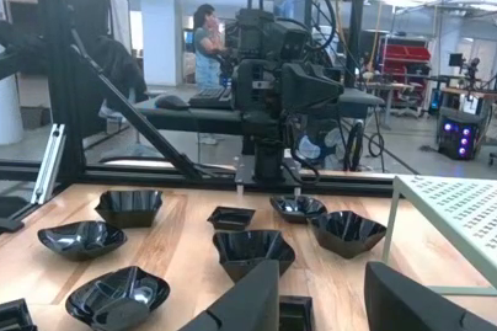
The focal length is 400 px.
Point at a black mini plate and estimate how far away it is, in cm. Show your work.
Position in the image: (127, 208)
Opposite edges: (95, 209), (159, 209)
Size in pixels = 159 - 95 = 64 px
Actual size ≈ 8.7 cm
Distance = focal length * actual size / size in pixels = 400 * 8.7 / 64 = 54.4 cm
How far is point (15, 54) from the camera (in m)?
0.786
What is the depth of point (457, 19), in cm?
455.9
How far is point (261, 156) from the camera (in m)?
0.737
